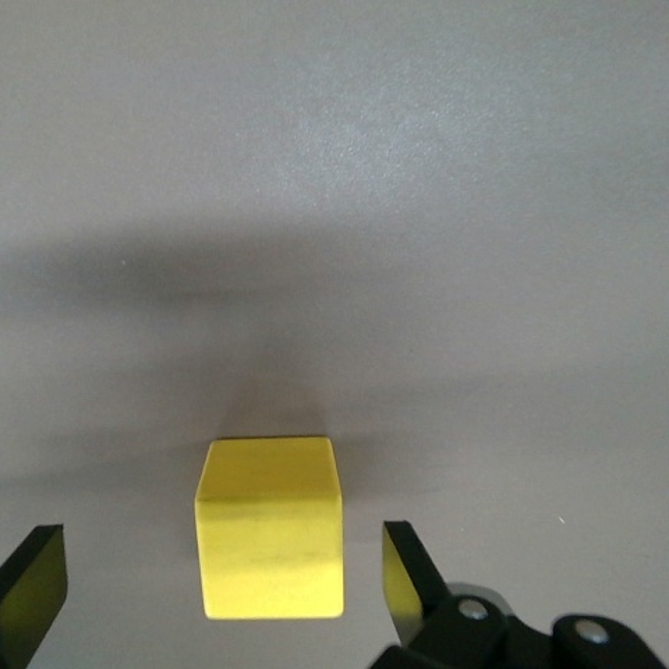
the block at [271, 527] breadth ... 5.0 centimetres.
